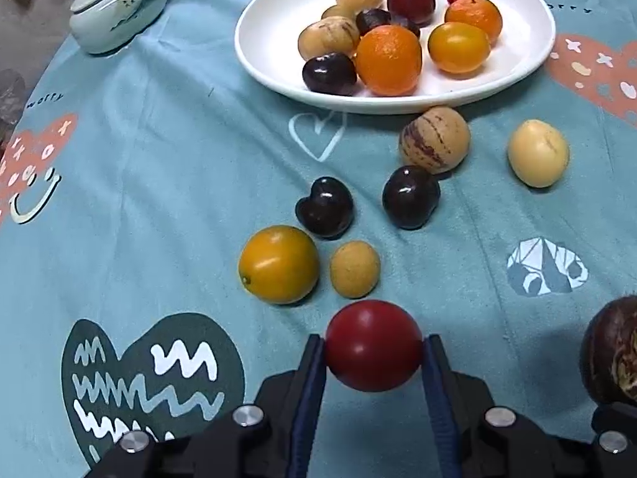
Q1. Would the orange fruit at x=279, y=263 make it through a 70 millimetres-wide passage? Return a boolean. Answer "missing" if you can't see it.
A1. true

Q2. Give a pixel on a white oval plate, and its distance along the optical axis in millimetres. Answer "missing" if you can't see it.
A2. x=279, y=15, 291 millimetres

Q3. Give the pixel coordinates of a round red fruit. Answer "missing" if you can't see it.
A3. x=374, y=344

Q4. Point to a pale yellow fruit, then give the depth in millimetres. Answer "missing" if you can't see it.
A4. x=537, y=153, 189 millimetres

